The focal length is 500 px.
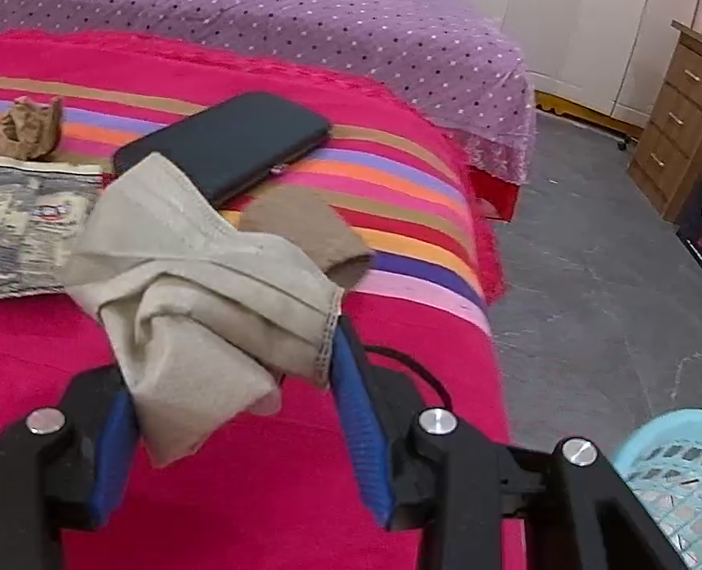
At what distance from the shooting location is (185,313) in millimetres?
106

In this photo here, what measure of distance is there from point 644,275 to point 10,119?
1625 mm

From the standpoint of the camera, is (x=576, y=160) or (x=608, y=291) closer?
(x=608, y=291)

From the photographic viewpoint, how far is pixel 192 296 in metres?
0.107

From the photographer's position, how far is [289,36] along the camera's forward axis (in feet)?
2.873

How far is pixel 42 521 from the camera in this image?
5.2 centimetres

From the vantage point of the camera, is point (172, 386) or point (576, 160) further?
point (576, 160)

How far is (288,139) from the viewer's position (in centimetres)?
32.2

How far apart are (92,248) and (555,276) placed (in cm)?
129.5

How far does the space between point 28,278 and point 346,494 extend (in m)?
0.163

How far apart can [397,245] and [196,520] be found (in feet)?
0.623

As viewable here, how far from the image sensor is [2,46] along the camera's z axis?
0.348m

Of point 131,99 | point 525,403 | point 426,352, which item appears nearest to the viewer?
point 426,352

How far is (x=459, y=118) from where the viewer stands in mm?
978

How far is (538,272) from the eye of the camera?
4.079 ft

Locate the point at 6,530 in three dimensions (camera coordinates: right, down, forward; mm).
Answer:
(-42, 35, 48)

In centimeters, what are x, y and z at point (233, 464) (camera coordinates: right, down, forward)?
(-4.0, 6.8, 17.1)

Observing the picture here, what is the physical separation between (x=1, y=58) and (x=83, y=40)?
3.33 inches

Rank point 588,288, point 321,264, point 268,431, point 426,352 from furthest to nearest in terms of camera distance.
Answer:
point 588,288 > point 426,352 > point 321,264 > point 268,431

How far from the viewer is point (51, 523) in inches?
2.17

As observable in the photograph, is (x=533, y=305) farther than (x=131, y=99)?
Yes

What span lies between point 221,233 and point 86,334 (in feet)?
0.368

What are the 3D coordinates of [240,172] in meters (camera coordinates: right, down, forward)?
(-0.066, -0.067, 0.285)
